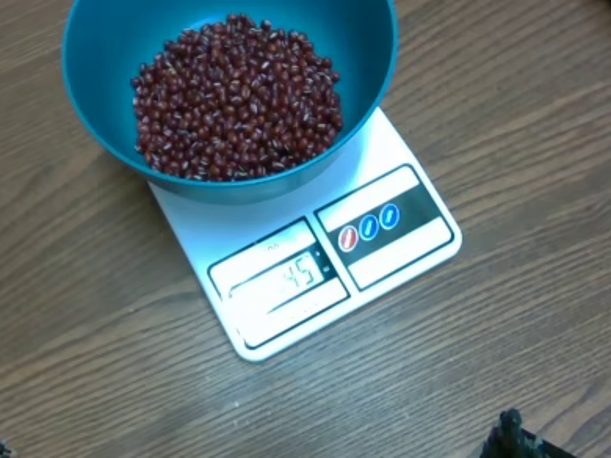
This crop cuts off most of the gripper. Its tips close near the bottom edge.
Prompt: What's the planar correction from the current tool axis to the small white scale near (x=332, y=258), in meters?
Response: Right 0.051 m; down 0.056 m.

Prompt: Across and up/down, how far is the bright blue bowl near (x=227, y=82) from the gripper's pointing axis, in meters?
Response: Left 0.011 m; up 0.038 m.

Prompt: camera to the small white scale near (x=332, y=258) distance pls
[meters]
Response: 0.303 m.

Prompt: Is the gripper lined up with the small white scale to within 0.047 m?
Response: No.

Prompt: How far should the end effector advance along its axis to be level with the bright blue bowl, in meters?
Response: 0.245 m.

